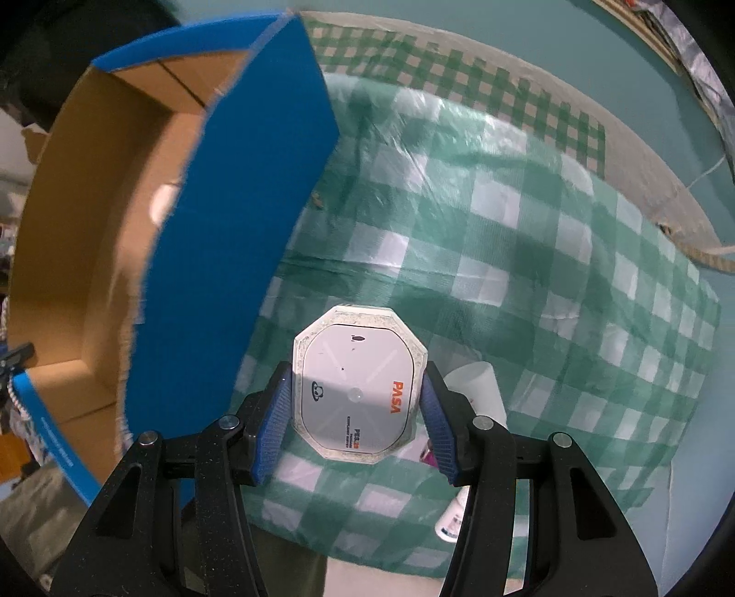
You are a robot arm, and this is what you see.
3D dist the small white tube near (452, 519) to the white octagonal PASA box near (359, 385)	15.1 centimeters
depth at the green checked cloth near (550, 285)	16.1 centimeters
the small white tube near (452, 519) depth	14.6 centimeters
less depth (the white octagonal PASA box near (359, 385) vs the spot at (233, 389))	the white octagonal PASA box near (359, 385)
range to the spot at (367, 88)	17.2 centimeters
the spot at (208, 123) to the green checked cloth near (550, 285) dist	20.7 centimeters
the spot at (451, 182) depth from viewpoint	16.8 centimeters
